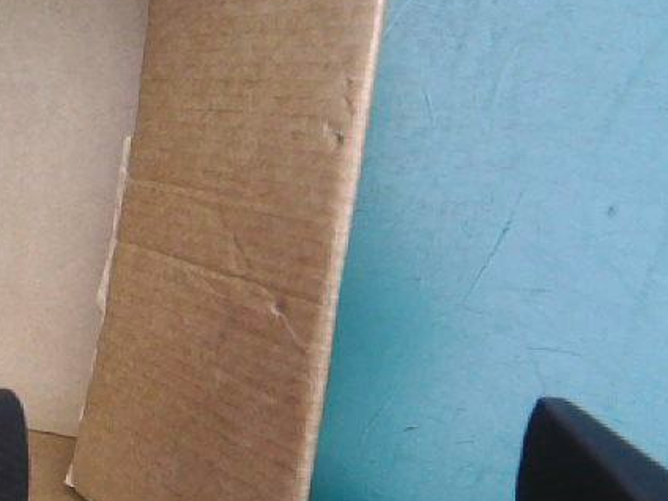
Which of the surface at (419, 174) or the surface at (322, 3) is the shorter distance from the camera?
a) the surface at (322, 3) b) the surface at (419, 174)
a
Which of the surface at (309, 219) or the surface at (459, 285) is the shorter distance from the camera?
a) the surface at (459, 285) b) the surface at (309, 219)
b
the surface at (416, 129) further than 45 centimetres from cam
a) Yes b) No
b
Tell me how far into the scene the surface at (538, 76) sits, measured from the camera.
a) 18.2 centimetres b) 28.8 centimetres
b
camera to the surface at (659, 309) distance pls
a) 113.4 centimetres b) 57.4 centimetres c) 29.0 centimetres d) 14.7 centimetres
c
